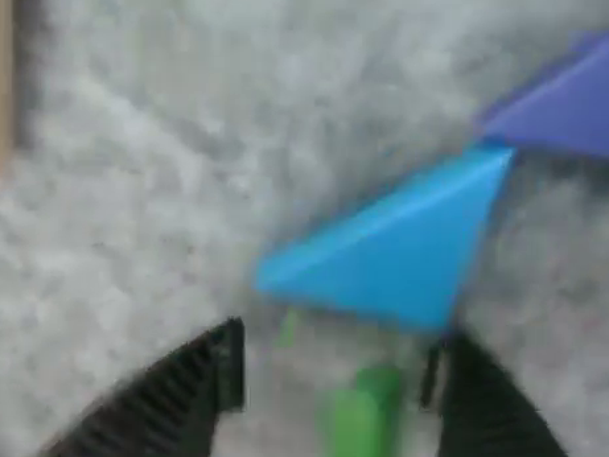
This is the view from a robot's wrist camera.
Question: I want to know how far the light blue triangle at <391, 248> is from the camera. Round it.
Answer: About 0.10 metres.

Question: Can you tell me which is farther away, the point at <358, 432> or the point at <427, 83>?
Answer: The point at <358, 432>.

Question: Depth reading at the point at <99, 13>? Round it.
Answer: About 0.09 metres.

Question: Let me know the depth of the point at <494, 75>. Round it.
Answer: About 0.09 metres.

